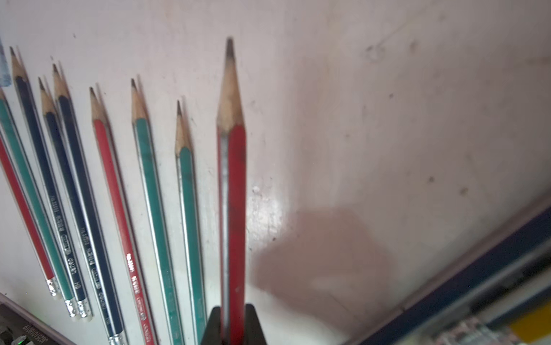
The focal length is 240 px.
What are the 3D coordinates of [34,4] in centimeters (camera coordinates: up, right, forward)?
(8.8, -13.5, 11.8)

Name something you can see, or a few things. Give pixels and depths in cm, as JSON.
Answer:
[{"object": "white table", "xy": [389, 77], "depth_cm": 7.7}]

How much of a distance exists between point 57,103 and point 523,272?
0.674 ft

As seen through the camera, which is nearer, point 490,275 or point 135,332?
point 490,275

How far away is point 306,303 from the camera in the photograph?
0.336 feet

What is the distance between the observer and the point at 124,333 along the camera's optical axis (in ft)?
0.52

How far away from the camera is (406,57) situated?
0.07 metres

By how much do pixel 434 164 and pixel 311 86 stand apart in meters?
0.04

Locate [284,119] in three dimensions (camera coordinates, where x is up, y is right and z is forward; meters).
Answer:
(0.017, 0.002, 0.088)

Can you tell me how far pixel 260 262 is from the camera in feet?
0.35

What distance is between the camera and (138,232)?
129 millimetres

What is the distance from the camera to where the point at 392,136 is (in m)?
0.08

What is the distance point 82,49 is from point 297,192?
12.9 cm

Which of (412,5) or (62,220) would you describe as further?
(62,220)

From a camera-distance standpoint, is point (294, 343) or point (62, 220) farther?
point (62, 220)

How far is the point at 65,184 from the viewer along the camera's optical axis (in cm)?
13.6

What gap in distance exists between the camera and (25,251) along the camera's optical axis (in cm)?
19.2

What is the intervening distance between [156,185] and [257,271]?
0.208 feet
